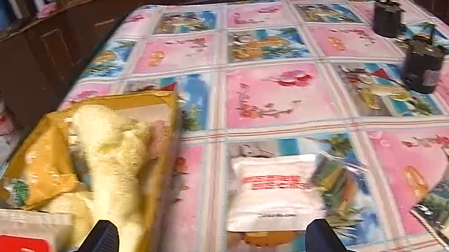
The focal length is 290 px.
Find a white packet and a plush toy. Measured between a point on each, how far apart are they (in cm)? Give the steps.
White packet: pixel (272, 195), depth ≈ 22.7 cm
Plush toy: pixel (114, 158), depth ≈ 22.4 cm
Difference across the image ≈ 13.2 cm
Depth difference = 22.7 − 22.4 = 0.3 cm
Total distance = √(difference across the image² + depth difference²) = √(13.2² + 0.3²) = 13.2 cm
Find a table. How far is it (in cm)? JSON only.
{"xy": [272, 93], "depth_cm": 34.6}
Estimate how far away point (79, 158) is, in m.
0.26
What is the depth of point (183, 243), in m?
0.22
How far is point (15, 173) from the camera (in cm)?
27.1
